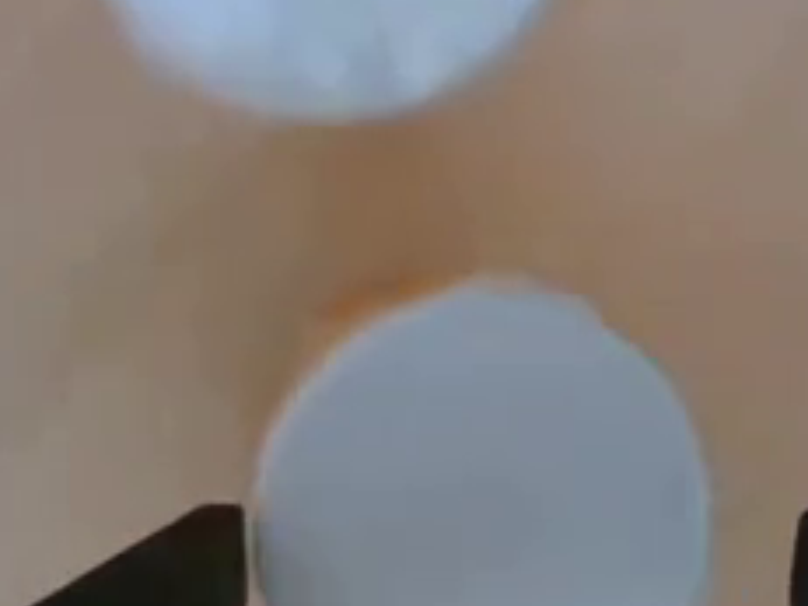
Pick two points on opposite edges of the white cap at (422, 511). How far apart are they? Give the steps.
Physical span ≈ 4.3 cm
Endpoints: (253, 511), (708, 511)
Apparent span = 708 - 253 = 455 px
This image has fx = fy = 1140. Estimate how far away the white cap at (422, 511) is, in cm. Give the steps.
Distance = focal length · physical span / apparent span = 1140 · 4.3 / 455 = 10.8 cm
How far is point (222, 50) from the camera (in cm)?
10.0
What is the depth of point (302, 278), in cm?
16.6
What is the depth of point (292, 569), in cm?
10.6
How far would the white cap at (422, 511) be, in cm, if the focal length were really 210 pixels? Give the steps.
Distance = focal length · physical span / apparent span = 210 · 4.3 / 455 = 2.0 cm
